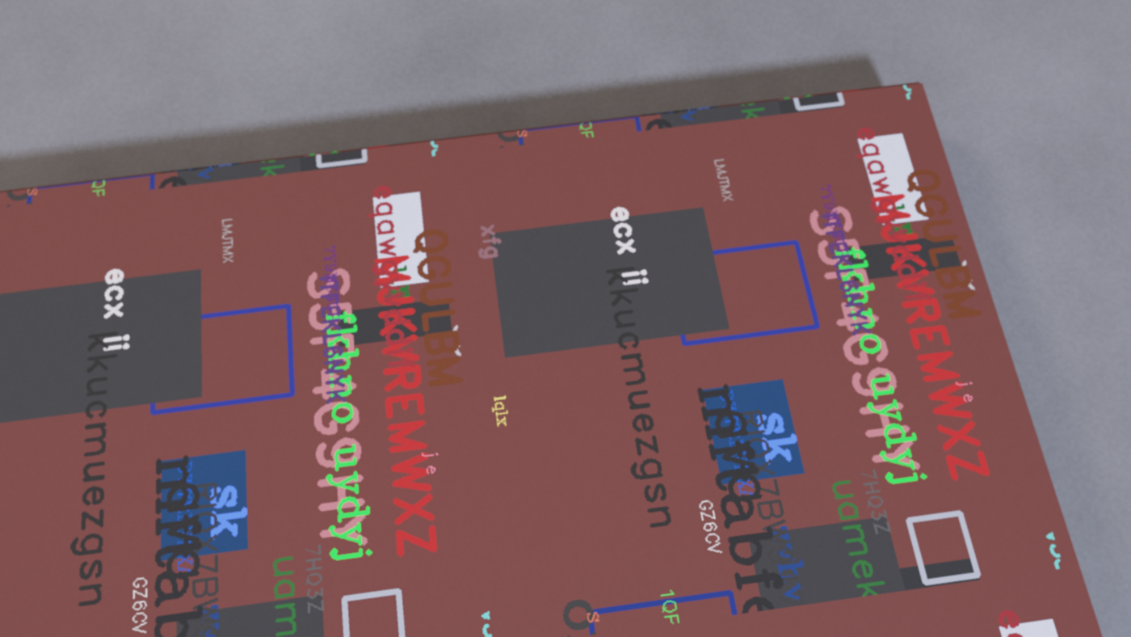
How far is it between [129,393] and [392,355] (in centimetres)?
4.1

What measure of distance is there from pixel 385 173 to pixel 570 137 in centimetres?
3.3

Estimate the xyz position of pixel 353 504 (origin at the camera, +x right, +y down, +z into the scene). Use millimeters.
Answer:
(-32, 28, 179)

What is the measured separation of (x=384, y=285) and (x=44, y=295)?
5.5 centimetres

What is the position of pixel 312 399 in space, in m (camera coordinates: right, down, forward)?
(-0.040, 0.013, 0.186)

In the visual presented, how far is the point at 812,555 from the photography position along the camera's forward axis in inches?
6.90

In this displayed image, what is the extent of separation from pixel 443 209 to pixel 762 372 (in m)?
0.060

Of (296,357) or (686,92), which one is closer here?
(296,357)

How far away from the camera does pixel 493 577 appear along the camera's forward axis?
0.174 m

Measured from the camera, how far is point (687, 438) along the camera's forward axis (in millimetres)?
183

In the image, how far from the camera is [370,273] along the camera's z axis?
0.196 metres

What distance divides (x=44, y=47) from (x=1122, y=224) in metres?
0.208

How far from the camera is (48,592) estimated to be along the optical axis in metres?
0.174

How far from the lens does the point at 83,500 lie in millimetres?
180

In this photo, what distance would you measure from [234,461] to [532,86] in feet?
0.305

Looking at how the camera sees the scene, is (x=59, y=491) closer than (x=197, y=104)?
Yes

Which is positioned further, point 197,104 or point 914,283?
point 197,104

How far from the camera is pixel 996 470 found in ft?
0.593

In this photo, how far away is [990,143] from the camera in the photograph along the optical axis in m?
0.223

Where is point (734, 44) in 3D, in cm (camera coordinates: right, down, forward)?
(3.3, -5.4, 23.3)

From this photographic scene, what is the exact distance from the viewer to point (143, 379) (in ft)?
0.617
